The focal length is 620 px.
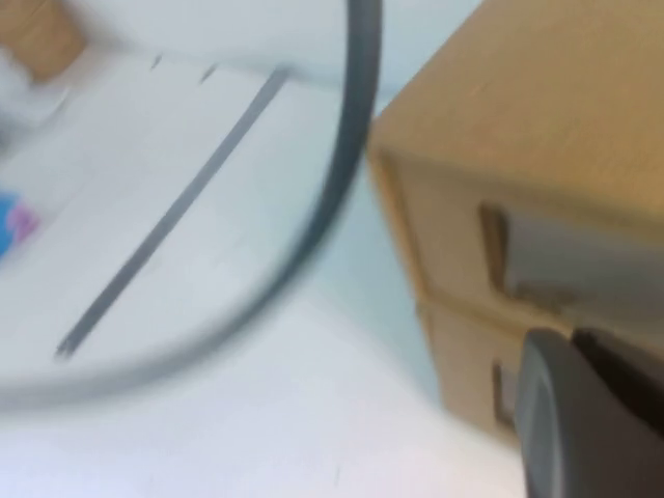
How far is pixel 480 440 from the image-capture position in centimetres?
37.7

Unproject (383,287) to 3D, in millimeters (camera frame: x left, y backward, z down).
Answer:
(-46, -481, 25)

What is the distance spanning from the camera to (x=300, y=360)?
1.518 feet

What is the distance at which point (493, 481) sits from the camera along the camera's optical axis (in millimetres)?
357

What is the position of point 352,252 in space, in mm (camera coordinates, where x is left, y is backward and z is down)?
(-24, -517, -3)

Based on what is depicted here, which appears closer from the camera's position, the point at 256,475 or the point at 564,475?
the point at 564,475

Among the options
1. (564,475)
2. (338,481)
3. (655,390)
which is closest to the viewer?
(564,475)

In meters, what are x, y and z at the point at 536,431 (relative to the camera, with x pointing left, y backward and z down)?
(-0.034, -0.101, 0.028)

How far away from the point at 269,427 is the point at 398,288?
0.457 feet

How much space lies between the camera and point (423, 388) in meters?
0.411

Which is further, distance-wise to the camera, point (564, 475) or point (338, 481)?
point (338, 481)

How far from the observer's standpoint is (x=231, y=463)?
1.395ft

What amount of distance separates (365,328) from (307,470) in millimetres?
109

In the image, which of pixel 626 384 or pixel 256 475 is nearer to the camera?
pixel 626 384

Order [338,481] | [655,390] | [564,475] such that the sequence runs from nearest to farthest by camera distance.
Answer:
1. [564,475]
2. [655,390]
3. [338,481]

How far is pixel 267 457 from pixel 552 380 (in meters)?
0.359

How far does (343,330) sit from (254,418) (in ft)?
0.295

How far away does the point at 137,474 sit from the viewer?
0.440 m

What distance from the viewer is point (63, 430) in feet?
1.595

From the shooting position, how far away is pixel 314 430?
42.2cm

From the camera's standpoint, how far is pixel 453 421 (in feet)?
1.275

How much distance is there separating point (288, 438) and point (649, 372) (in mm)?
357

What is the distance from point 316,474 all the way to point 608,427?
1.158 ft
